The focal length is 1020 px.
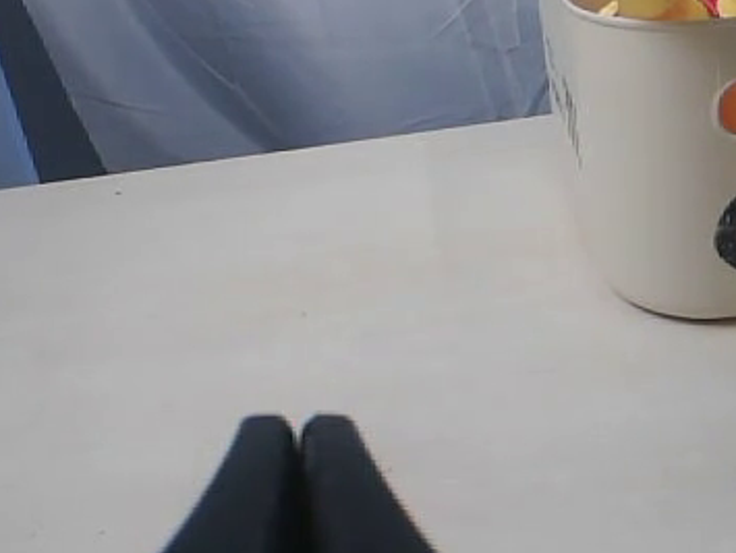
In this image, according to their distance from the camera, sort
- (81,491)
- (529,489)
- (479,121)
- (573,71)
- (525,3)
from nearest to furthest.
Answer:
(529,489), (81,491), (573,71), (525,3), (479,121)

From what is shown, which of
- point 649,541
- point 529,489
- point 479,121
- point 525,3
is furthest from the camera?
point 479,121

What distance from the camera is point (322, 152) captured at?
2.276 ft

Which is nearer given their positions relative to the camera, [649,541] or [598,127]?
[649,541]

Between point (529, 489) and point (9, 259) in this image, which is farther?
point (9, 259)

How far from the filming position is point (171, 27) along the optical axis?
0.90 meters

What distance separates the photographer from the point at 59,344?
52.7 cm

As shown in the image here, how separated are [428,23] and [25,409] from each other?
490 millimetres

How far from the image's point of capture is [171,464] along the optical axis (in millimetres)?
435

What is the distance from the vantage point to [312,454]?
0.10 meters

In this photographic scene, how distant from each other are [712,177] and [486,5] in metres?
0.43

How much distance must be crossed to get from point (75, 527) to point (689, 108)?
0.965 ft

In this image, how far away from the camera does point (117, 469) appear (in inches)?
17.19

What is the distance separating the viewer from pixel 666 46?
0.40m

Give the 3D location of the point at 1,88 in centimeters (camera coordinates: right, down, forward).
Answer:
(-38.2, -19.6, 103.2)

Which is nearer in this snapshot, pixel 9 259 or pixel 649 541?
pixel 649 541

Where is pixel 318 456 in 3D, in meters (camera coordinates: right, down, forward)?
(-0.005, 0.018, 0.105)

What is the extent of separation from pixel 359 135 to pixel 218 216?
305mm

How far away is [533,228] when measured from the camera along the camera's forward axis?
0.56 m

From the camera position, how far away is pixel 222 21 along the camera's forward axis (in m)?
0.87

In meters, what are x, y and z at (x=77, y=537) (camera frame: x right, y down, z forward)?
(-0.115, 0.103, 0.406)

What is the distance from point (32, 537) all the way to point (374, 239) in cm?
25.3

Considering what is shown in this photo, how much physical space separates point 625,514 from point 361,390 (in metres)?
0.13
